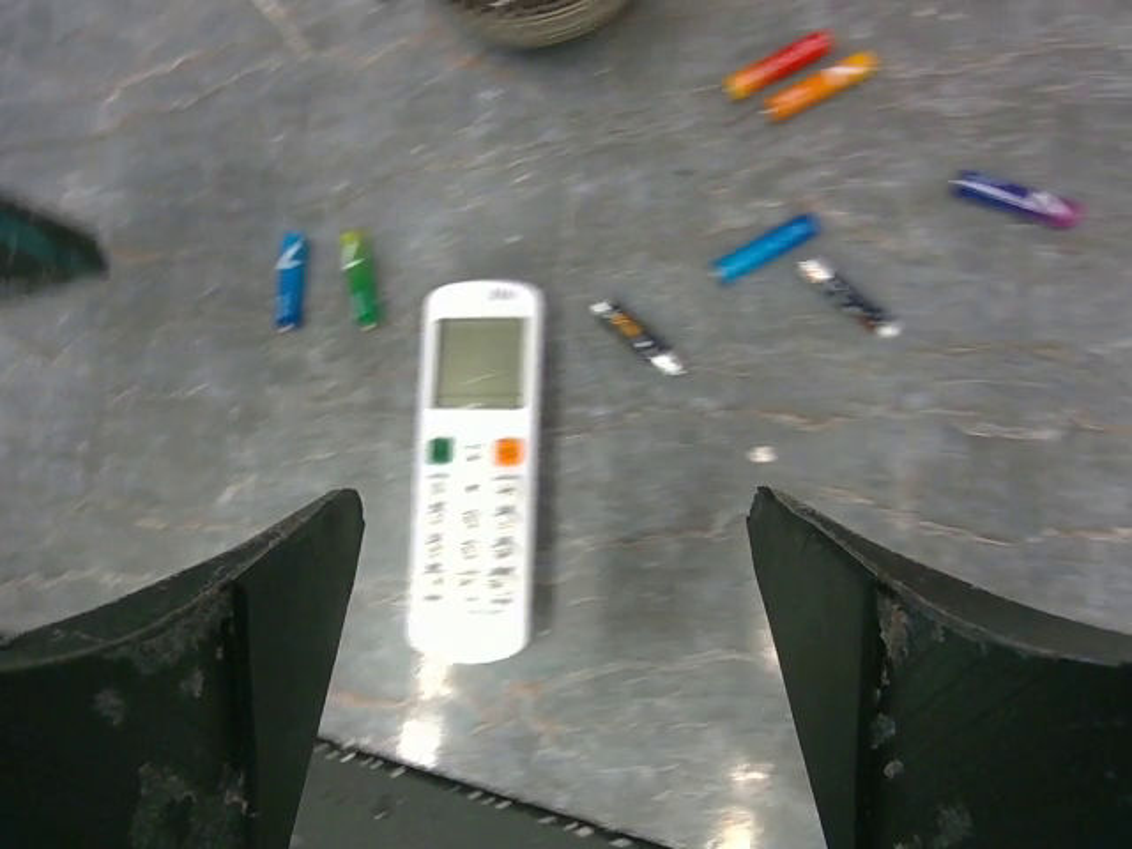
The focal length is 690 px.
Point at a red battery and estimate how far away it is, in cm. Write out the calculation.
Location: (772, 69)
Endpoints: (728, 91), (831, 37)
Apparent span = sqrt((831 - 728)**2 + (91 - 37)**2) = 116 px
Actual span ~ 4.6 cm
Distance from the camera = focal length * actual span / apparent span = 690 * 4.6 / 116 = 27.4 cm
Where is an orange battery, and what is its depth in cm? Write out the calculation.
Location: (858, 66)
Endpoints: (766, 113), (875, 59)
Apparent span = sqrt((875 - 766)**2 + (113 - 59)**2) = 122 px
Actual span ~ 4.7 cm
Distance from the camera = focal length * actual span / apparent span = 690 * 4.7 / 122 = 26.6 cm
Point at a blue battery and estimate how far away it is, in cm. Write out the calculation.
Location: (780, 239)
Endpoints: (719, 275), (816, 221)
Apparent span = sqrt((816 - 719)**2 + (275 - 221)**2) = 111 px
Actual span ~ 4.2 cm
Distance from the camera = focal length * actual span / apparent span = 690 * 4.2 / 111 = 26.1 cm
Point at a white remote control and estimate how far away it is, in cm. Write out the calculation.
Location: (481, 335)
Endpoints: (467, 663), (484, 281)
Apparent span = sqrt((484 - 467)**2 + (663 - 281)**2) = 382 px
Actual span ~ 14.5 cm
Distance from the camera = focal length * actual span / apparent span = 690 * 14.5 / 382 = 26.2 cm
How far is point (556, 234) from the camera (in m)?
0.29
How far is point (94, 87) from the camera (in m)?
0.34
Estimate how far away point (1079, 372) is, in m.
0.25
